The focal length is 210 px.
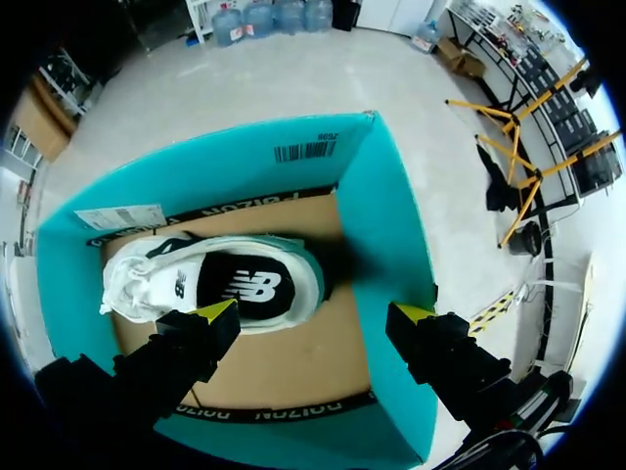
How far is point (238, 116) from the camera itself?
0.854 ft

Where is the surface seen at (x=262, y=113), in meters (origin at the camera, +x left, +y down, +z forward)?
(0.076, -0.173, 0.263)

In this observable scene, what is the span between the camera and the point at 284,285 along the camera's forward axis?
7.37 inches

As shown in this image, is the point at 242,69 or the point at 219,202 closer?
the point at 219,202

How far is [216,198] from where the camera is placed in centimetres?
18.4

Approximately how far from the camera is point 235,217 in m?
0.235

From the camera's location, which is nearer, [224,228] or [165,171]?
[165,171]

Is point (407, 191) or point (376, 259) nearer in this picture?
point (407, 191)

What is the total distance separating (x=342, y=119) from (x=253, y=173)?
3.23 inches

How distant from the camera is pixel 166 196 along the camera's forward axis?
0.147 metres

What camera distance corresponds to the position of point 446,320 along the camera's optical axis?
2.76 inches

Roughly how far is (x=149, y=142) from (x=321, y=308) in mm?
376

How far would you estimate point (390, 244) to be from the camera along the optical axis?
0.432 ft

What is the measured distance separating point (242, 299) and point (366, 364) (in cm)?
17.6

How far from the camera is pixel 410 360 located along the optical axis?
74 mm

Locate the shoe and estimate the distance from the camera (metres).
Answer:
(210,282), 0.181 metres

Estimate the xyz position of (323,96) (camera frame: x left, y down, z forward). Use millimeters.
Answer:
(-14, -212, 277)

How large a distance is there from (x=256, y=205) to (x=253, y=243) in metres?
0.096
